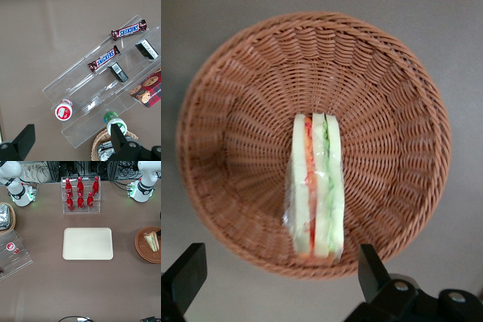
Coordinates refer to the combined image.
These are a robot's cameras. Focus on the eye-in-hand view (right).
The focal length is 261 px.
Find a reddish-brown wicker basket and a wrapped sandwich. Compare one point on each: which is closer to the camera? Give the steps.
Reddish-brown wicker basket: pixel (403, 114), depth ≈ 28.8 cm
Wrapped sandwich: pixel (316, 184), depth ≈ 25.2 cm
Comparison: 25.2 < 28.8
Closer: wrapped sandwich
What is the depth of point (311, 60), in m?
0.293
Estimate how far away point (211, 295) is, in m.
0.406
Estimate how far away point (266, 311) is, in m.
0.404
